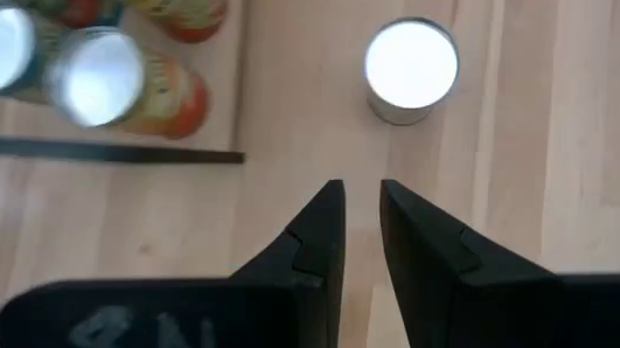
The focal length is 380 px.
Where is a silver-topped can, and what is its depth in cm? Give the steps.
Position in the image: (8, 39)
Edges: (2, 95), (13, 3)
Size in pixels = sqrt((13 - 2)**2 + (95 - 3)**2) = 93 px
Real size ~ 6.4 cm
Depth = focal length * real size / size in pixels = 380 * 6.4 / 93 = 26.2 cm
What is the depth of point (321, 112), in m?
0.362
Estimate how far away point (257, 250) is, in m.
0.357
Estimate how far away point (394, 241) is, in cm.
9.0
